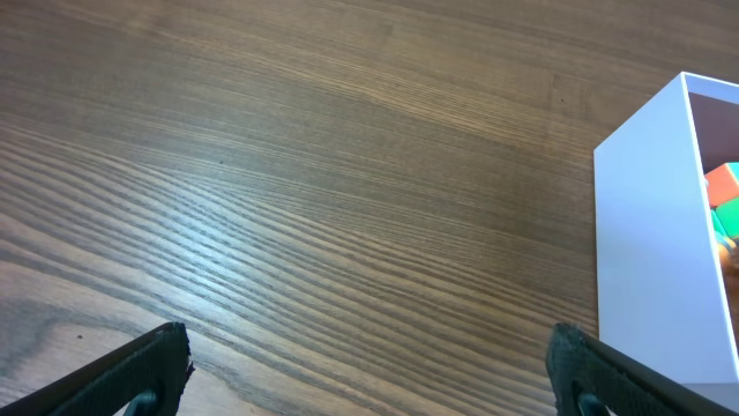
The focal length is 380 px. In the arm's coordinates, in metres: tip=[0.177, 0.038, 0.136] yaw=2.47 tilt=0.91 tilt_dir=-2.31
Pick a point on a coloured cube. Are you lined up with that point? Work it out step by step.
Coloured cube: pixel (722, 177)
Where the gripper would land if lowered vertically: (347, 369)
Gap right in the picture ≈ 0.261 m
Gap up in the picture ≈ 0.126 m
Picture right, in the arm's axes = (cos(yaw), sin(yaw)) = (cos(2.47), sin(2.47)) = (-0.783, 0.622)
Picture up, in the arm's axes = (-sin(yaw), cos(yaw)) = (-0.622, -0.783)
Move = gap right × picture right + gap up × picture up = 0.261 × (-0.783, 0.622) + 0.126 × (-0.622, -0.783) = (-0.283, 0.064) m
Target = tip + move = (0.177, 0.038) + (-0.283, 0.064) = (-0.106, 0.102) m
Length of the move = √((-0.283)² + 0.064²) = 0.290 m
Lined up (within 0.02 m)? 0.290 ≥ 0.02, so no
